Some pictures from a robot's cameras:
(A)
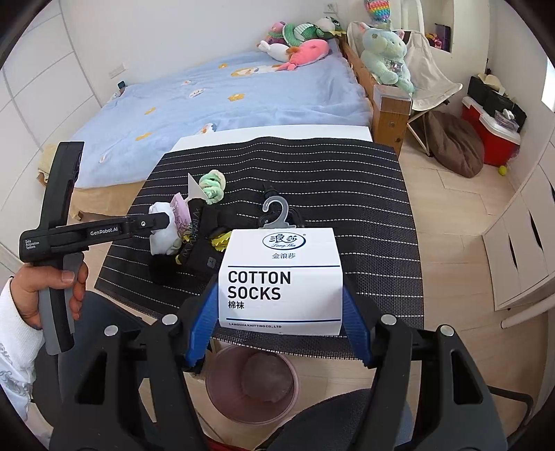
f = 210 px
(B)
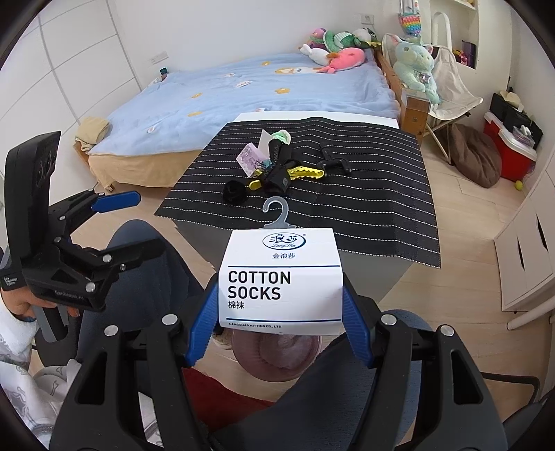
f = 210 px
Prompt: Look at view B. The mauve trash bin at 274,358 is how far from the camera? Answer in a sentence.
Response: I'd say 0.543 meters.

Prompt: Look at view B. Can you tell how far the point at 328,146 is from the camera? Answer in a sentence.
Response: The point at 328,146 sits about 0.347 meters away.

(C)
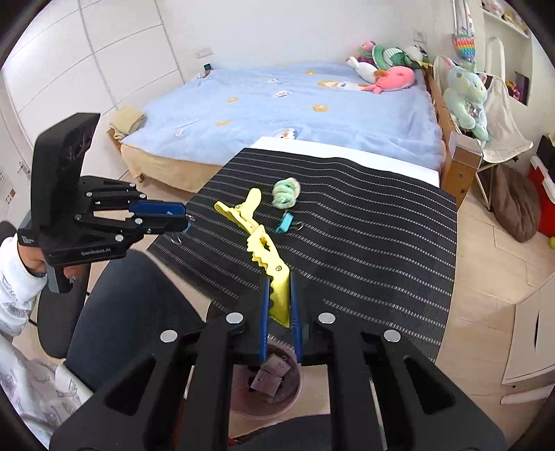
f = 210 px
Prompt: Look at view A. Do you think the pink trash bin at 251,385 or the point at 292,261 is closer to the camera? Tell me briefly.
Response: Should be the point at 292,261.

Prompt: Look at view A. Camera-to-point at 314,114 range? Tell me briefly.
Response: 0.405 meters or so.

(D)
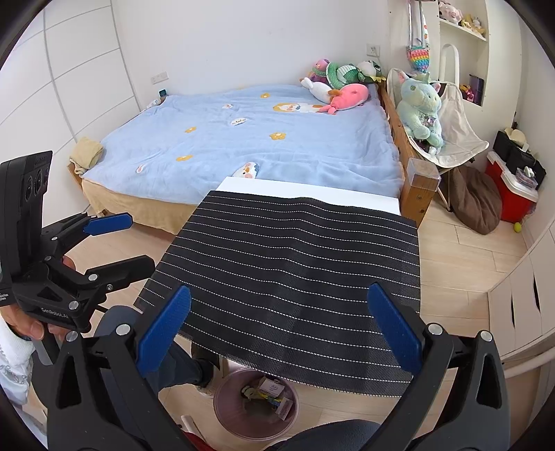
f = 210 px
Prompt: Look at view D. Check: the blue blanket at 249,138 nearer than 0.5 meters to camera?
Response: no

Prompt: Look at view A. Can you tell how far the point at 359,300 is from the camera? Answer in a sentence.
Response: That's 0.089 meters.

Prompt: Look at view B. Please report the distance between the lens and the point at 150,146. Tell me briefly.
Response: Depth: 0.740 meters.

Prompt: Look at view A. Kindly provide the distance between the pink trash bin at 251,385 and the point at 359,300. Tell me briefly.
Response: Roughly 0.598 meters.

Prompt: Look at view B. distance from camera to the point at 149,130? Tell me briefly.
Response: Close to 0.754 meters.

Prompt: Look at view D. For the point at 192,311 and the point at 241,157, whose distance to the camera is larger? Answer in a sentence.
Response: The point at 241,157 sits farther back.

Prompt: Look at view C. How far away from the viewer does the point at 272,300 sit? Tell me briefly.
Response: Looks like 0.111 meters.

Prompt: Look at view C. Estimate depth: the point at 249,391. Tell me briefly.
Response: About 0.485 meters from the camera.

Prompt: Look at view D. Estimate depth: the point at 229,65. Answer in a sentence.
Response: The depth is 1.281 meters.

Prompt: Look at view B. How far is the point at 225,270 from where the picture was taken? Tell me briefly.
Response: 0.110 meters from the camera.

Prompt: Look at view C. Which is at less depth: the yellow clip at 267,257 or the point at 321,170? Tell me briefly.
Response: The yellow clip at 267,257, I think.

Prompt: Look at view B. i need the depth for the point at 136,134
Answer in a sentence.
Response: Its depth is about 0.798 meters.

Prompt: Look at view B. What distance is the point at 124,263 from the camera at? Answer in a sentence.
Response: I'd estimate 0.118 meters.

